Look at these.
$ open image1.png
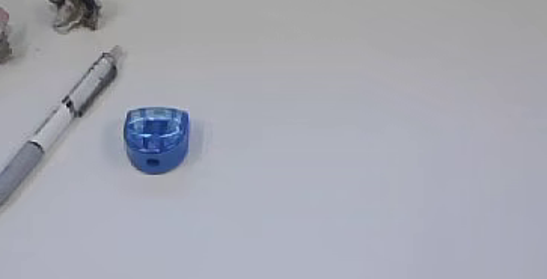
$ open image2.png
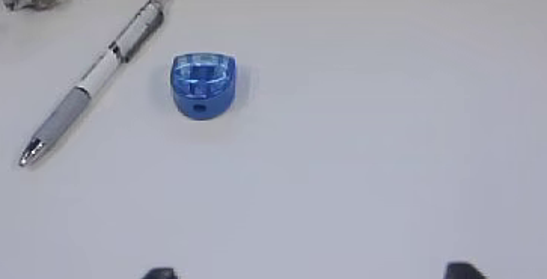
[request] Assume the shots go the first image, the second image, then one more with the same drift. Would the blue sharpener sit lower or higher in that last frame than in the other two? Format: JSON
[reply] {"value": "higher"}
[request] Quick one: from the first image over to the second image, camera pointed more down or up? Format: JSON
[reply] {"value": "down"}
